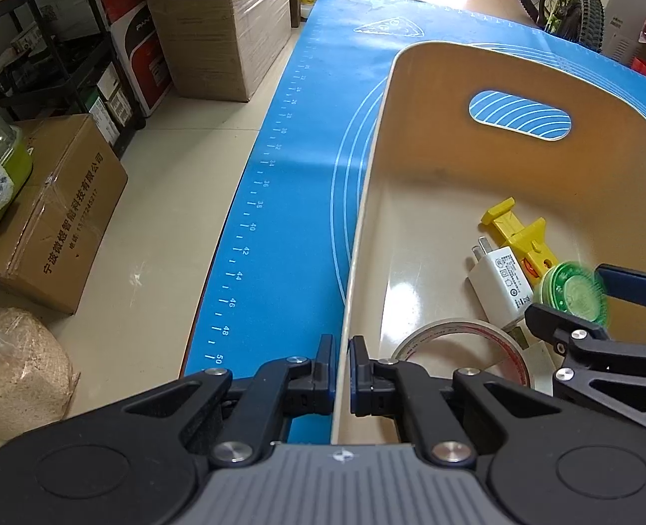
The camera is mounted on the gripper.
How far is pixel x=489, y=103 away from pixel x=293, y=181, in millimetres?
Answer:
That's roughly 221 mm.
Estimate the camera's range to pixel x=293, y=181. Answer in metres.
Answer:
Close to 0.29 m.
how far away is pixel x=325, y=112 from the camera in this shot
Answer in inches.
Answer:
I'd estimate 13 in.
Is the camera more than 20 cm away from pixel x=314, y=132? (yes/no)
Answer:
yes
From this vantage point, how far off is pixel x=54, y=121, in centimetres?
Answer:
It's roughly 66 cm from the lens.
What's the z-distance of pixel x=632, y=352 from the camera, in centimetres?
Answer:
10 cm, roughly.
